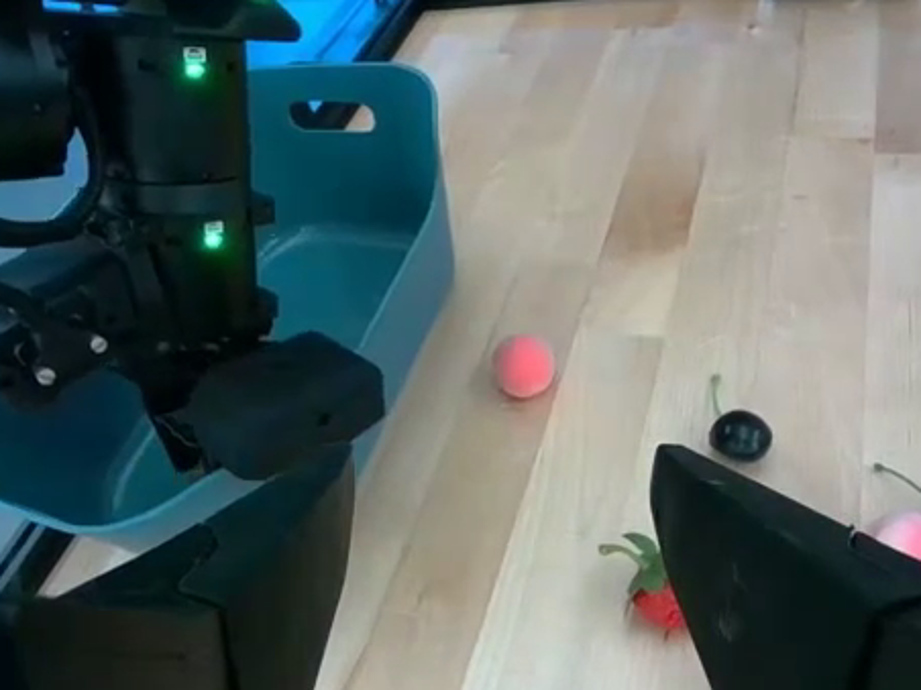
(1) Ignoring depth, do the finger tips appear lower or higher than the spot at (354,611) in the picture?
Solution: higher
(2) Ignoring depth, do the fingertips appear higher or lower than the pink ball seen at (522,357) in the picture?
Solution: lower
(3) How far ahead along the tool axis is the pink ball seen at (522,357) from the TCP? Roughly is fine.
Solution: 23 centimeters
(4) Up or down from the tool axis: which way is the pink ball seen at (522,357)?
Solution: down
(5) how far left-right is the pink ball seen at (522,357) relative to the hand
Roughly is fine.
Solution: 3 centimeters to the right
